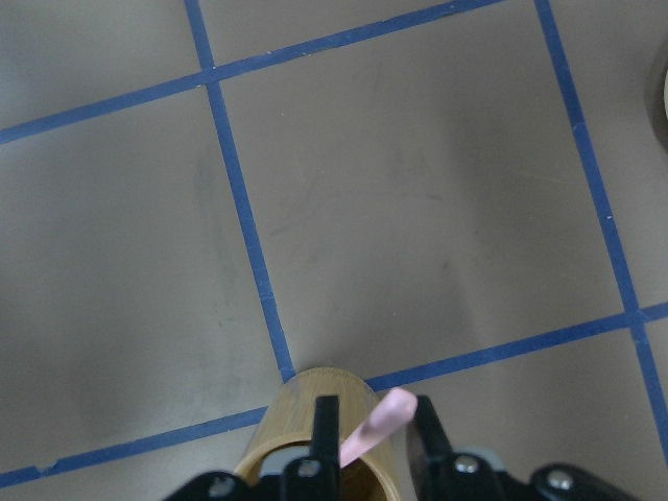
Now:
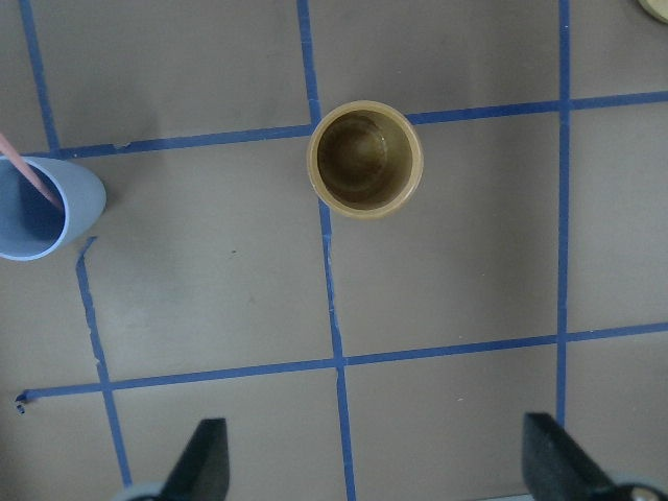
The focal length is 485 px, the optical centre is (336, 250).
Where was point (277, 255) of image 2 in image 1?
out of view
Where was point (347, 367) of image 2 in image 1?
out of view
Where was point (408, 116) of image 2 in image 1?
[418, 369]
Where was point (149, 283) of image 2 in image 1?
out of view
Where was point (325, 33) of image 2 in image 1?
[289, 283]
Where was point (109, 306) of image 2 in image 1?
out of view
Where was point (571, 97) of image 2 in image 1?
[641, 306]
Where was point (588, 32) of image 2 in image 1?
[640, 219]
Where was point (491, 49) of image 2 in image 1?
[512, 264]
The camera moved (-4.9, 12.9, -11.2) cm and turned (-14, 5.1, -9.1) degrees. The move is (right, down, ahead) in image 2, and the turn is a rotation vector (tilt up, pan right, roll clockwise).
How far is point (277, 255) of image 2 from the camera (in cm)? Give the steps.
In image 1: out of view, so can't triangulate
Depth ≈ 48.2 cm
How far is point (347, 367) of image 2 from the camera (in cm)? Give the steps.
In image 1: out of view, so can't triangulate
Depth ≈ 51.3 cm
